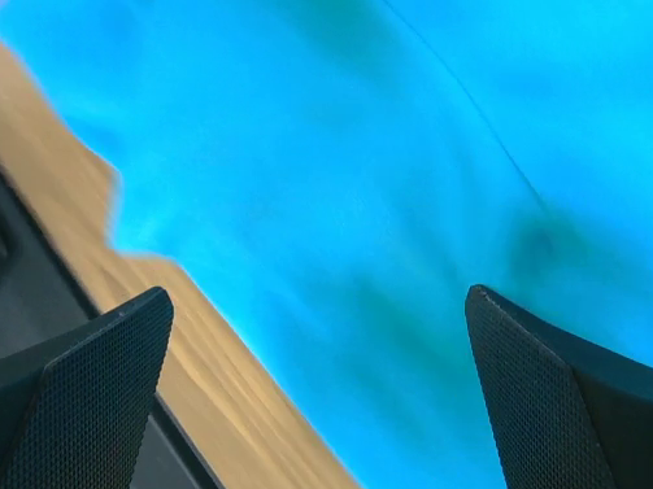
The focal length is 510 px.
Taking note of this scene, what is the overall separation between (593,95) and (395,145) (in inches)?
2.27

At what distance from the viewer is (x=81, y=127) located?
216 millimetres

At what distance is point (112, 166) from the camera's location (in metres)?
0.23

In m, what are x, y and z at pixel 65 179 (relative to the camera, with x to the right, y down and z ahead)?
(-0.127, -0.032, 0.248)

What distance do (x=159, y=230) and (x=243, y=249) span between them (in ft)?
0.11

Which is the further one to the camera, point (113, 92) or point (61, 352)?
point (113, 92)

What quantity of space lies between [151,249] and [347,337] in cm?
8.2

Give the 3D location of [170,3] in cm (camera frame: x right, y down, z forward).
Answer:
(-5.7, -8.9, 18.5)

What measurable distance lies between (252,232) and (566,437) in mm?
129

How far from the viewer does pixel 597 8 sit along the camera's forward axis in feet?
0.42

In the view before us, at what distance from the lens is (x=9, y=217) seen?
0.27 meters

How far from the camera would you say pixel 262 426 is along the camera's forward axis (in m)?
0.22

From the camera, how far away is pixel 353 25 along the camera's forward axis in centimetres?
15.9

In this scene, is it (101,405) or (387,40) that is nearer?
(101,405)

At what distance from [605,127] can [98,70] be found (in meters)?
0.19

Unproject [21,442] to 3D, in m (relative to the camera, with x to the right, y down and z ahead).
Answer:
(-0.047, 0.031, 0.080)

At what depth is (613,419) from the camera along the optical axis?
70mm

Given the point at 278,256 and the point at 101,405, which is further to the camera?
the point at 278,256

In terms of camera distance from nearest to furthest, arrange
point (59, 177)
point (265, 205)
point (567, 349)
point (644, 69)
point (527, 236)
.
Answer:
point (567, 349) → point (644, 69) → point (527, 236) → point (265, 205) → point (59, 177)

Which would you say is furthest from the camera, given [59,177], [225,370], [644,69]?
[59,177]

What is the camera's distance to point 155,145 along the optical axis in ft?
0.64

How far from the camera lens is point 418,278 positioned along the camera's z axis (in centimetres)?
16.6

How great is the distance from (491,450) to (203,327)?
126 mm
